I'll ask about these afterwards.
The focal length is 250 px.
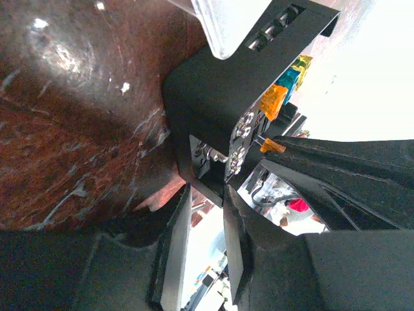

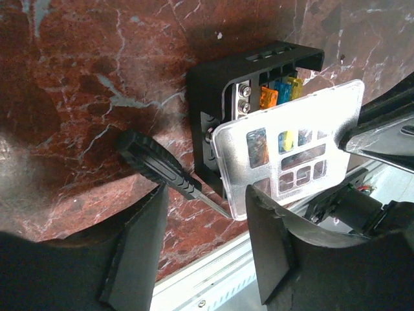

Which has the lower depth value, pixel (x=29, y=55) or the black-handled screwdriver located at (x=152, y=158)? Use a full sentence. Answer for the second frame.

For pixel (x=29, y=55) versus the black-handled screwdriver located at (x=152, y=158), closer to the camera is pixel (x=29, y=55).

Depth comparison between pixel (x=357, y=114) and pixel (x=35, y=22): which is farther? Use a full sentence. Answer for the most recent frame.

Between pixel (x=357, y=114) and pixel (x=35, y=22), the greater distance from the camera belongs to pixel (x=357, y=114).

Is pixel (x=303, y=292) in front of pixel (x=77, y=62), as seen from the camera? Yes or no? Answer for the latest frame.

Yes.

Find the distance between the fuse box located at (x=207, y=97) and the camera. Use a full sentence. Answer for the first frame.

The camera's distance to the fuse box located at (x=207, y=97) comes out to 8.5cm.

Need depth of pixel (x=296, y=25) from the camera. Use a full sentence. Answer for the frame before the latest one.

The range from the camera to pixel (x=296, y=25) is 10.5cm.

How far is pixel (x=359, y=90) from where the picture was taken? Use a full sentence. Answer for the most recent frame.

Pixel (x=359, y=90) sits 13.9cm from the camera.

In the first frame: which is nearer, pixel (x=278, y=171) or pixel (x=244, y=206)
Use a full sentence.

Between pixel (x=244, y=206) and pixel (x=278, y=171), the nearer to the camera turns out to be pixel (x=244, y=206).

